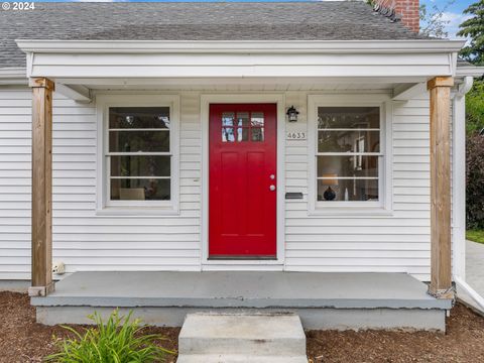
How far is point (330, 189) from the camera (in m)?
4.152
